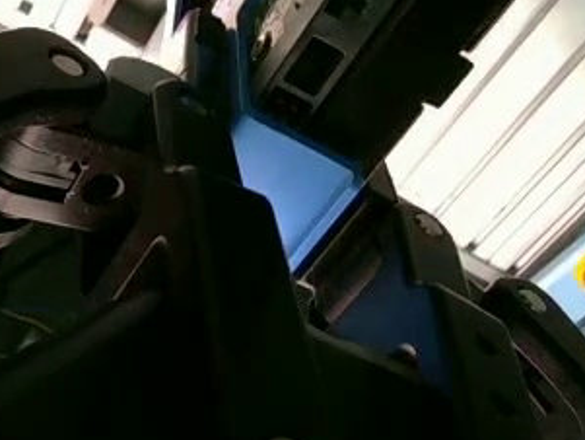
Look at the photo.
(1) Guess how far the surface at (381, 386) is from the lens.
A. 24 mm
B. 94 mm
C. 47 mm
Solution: B
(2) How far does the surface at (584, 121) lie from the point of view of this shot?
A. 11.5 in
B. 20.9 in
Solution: B
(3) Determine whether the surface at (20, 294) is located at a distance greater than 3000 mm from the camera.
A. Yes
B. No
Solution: B
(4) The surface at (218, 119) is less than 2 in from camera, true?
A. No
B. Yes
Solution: A
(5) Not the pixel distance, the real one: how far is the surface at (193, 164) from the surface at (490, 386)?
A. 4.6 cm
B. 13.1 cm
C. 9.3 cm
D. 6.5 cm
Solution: A
